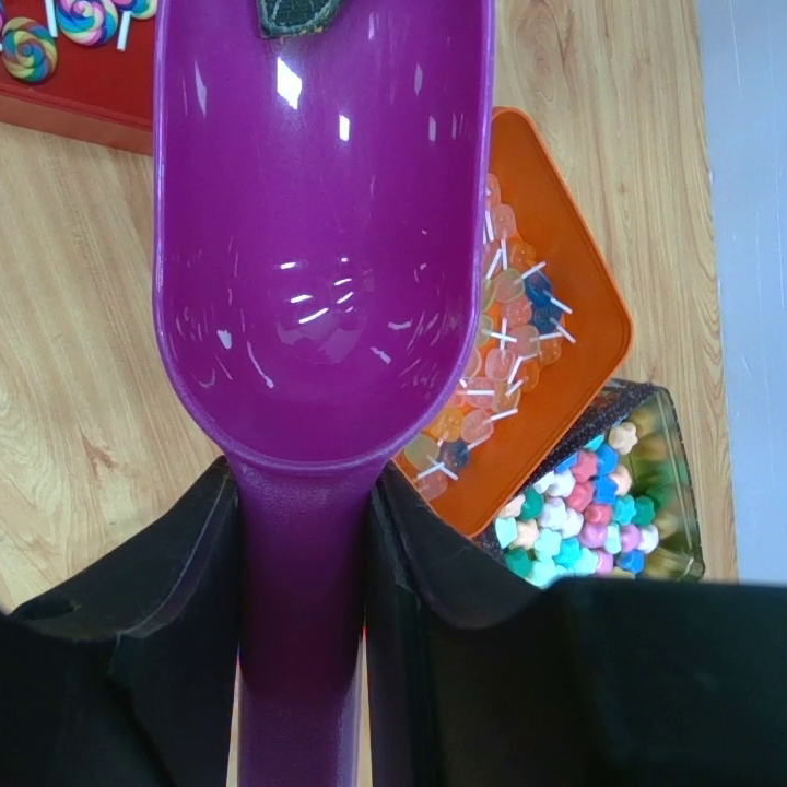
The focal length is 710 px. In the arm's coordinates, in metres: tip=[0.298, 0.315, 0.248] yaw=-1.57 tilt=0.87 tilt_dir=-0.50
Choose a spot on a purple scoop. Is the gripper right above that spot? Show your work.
Purple scoop: at (319, 246)
Where the gripper would land: (75, 369)
Error right in the picture ~ -0.008 m (as if seen from straight overhead; perspective puts the point's pixel right of the landing spot)
Error up in the picture ~ 0.046 m
Picture right, in the arm's axes = (cos(yaw), sin(yaw)) = (cos(-1.57), sin(-1.57)) = (0.001, -1.000)
Picture up, in the arm's axes = (-sin(yaw), cos(yaw)) = (1.000, 0.001)
Move = error right * picture right + error up * picture up = -0.008 * (0.001, -1.000) + 0.046 * (1.000, 0.001) = (0.046, 0.008) m
Target = tip + move = (0.298, 0.315) + (0.046, 0.008) = (0.344, 0.323) m
Length of the move = sqrt(0.046**2 + 0.008**2) = 0.047 m
Lined up (within 0.02 m)? 0.047 >= 0.02, so no
